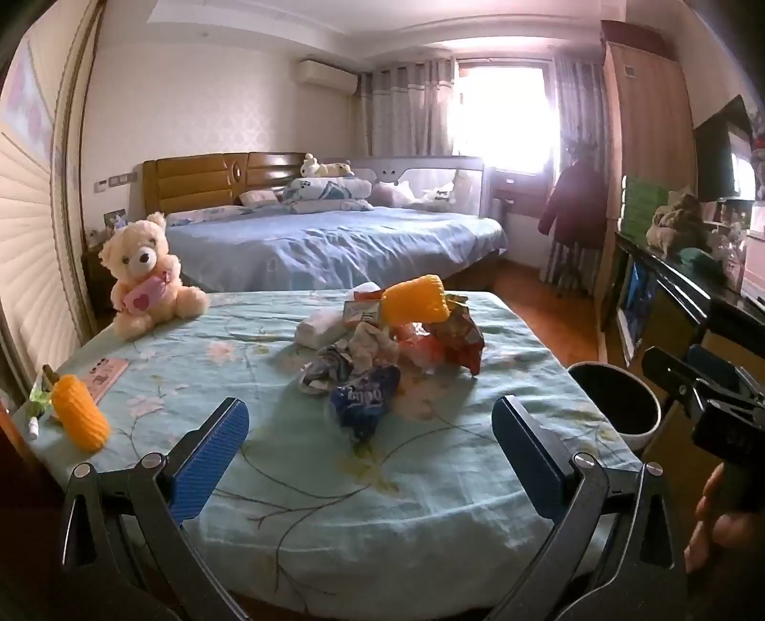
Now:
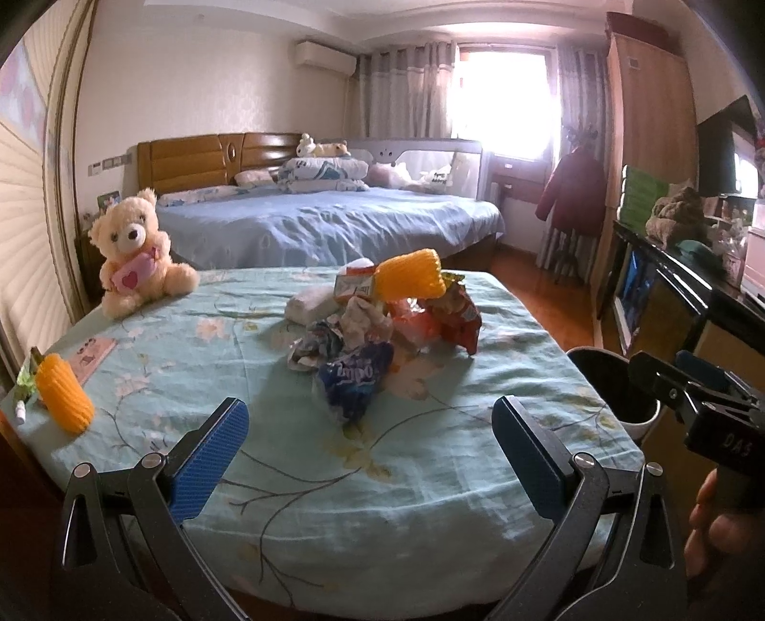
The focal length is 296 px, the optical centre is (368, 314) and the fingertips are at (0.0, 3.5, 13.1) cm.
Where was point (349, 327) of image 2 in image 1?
[357, 352]
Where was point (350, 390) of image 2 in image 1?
[359, 412]
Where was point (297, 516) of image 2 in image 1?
[311, 529]
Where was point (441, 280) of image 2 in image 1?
[445, 305]
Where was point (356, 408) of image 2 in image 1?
[366, 429]
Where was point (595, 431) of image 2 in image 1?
[594, 444]
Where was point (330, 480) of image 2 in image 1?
[342, 496]
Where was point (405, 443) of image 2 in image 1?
[413, 460]
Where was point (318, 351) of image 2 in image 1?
[328, 375]
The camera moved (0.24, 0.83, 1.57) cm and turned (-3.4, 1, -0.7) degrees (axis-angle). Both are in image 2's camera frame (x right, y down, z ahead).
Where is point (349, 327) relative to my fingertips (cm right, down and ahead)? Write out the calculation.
In image 1: (357, 352)
Lens distortion: small
With the camera's turn undone = (357, 352) rotated by (3.4, -1, 0.7) degrees = (352, 334)
Shift in y = 334 − 327 = 7 px, too small to triangulate
Depth ≈ 32.6 cm
Right of the camera = (x − centre x) × depth ÷ focal length = (349 − 368) × 32.6 ÷ 296 = -2.1 cm
Down from the camera = (y − centre y) × depth ÷ focal length = (327 − 314) × 32.6 ÷ 296 = 1.4 cm
From the fingertips = (right, down, depth) − fingertips = (-2.1, 1.4, 32.6) − (0.0, 3.5, 13.1) = (-2.1, -2.1, 19.5) cm
Between the fingers? no
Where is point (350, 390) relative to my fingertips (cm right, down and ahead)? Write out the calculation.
In image 1: (359, 412)
Lens distortion: small
With the camera's turn undone = (359, 412) rotated by (3.4, -1, 0.7) degrees = (353, 393)
Shift in x = 353 − 350 = 3 px, too small to triangulate
Depth ≈ 23.4 cm
Right of the camera ≈ -1.5 cm
Down from the camera ≈ 6.2 cm
From the fingertips = (right, down, depth) − fingertips = (-1.5, 6.2, 23.4) − (0.0, 3.5, 13.1) = (-1.5, 2.7, 10.3) cm
Between the fingers? no
